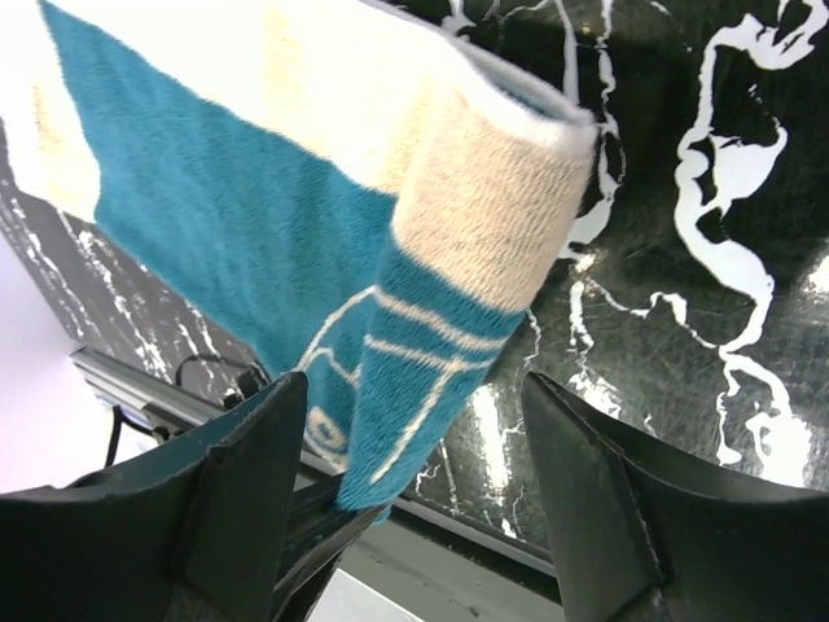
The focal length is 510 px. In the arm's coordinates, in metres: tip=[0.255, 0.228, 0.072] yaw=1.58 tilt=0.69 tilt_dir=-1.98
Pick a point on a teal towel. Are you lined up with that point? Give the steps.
Teal towel: pixel (447, 311)
Spot straight below the gripper: (437, 361)
Gap right in the picture ~ 0.001 m
Gap up in the picture ~ 0.017 m
Picture right, in the arm's axes = (cos(yaw), sin(yaw)) = (cos(1.58), sin(1.58)) = (-0.009, 1.000)
Picture up, in the arm's axes = (-sin(yaw), cos(yaw)) = (-1.000, -0.009)
Move = gap right * picture right + gap up * picture up = 0.001 * (-0.009, 1.000) + 0.017 * (-1.000, -0.009) = (-0.017, 0.001) m
Target = tip + move = (0.255, 0.228) + (-0.017, 0.001) = (0.238, 0.229) m
Distance to move = sqrt((-0.017)**2 + 0.001**2) = 0.017 m
Lined up (within 0.02 m)? 0.017 < 0.02, so yes
